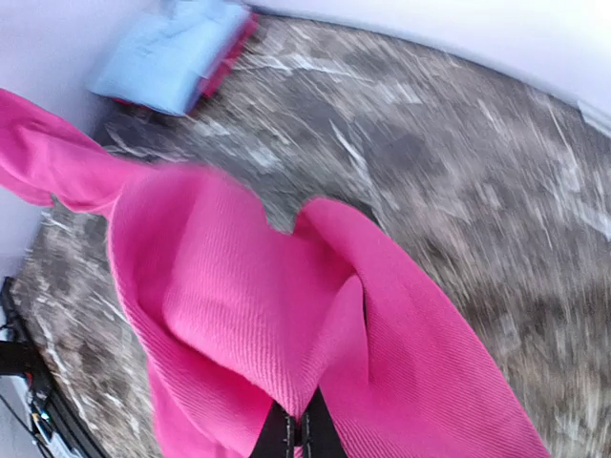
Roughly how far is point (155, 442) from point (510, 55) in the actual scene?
663 millimetres

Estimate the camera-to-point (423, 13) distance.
348 millimetres

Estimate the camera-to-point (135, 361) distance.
359 millimetres

